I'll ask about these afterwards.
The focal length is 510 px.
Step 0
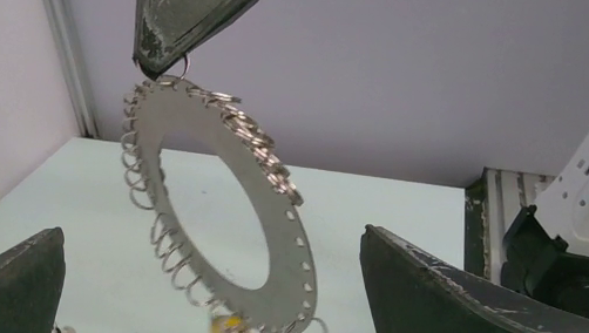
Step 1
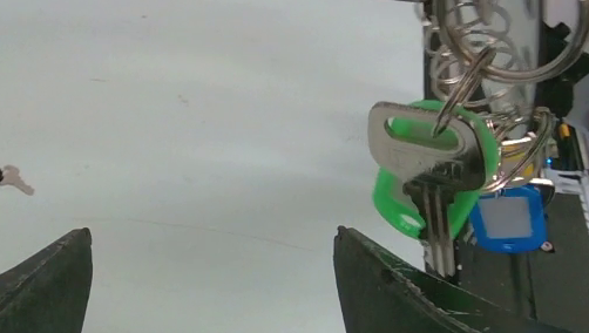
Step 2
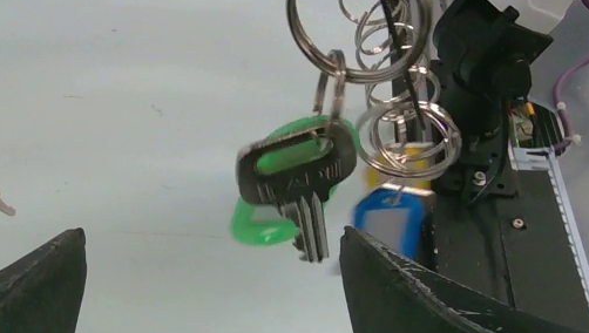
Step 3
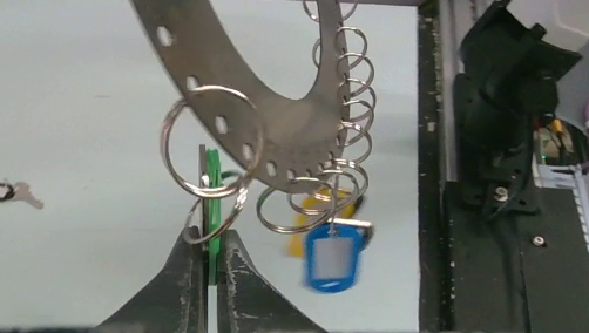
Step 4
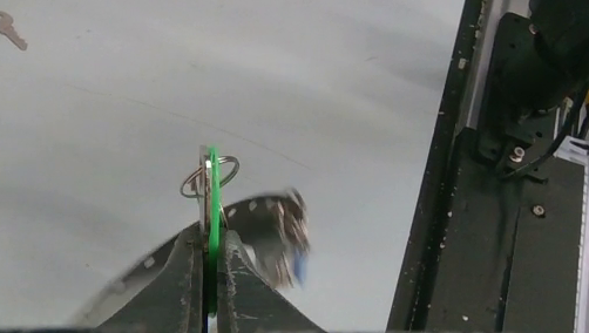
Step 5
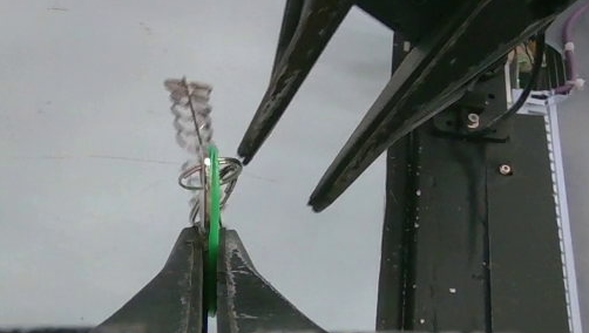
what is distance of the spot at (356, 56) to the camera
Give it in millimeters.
558 mm

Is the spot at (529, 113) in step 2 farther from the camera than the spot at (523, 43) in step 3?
Yes

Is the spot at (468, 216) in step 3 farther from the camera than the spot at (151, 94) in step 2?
No

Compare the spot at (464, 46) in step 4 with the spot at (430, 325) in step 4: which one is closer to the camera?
The spot at (430, 325) in step 4

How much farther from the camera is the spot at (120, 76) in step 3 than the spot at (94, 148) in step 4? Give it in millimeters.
237 mm

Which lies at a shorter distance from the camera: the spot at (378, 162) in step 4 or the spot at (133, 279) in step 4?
The spot at (133, 279) in step 4

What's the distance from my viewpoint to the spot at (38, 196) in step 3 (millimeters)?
520 mm

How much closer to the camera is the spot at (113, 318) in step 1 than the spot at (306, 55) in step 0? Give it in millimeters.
384 mm

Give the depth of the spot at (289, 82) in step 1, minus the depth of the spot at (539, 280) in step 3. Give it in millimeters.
149 mm

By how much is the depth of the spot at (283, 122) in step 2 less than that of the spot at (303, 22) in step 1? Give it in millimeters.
118 mm

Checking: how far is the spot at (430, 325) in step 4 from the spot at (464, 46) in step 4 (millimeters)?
309 mm

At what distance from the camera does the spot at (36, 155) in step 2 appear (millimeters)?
537 mm

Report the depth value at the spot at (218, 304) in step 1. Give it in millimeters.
430 mm

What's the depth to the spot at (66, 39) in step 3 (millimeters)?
708 mm

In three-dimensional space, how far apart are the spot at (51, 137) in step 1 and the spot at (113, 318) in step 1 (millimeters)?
236 mm

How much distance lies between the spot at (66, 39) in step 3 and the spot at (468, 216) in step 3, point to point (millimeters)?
588 mm

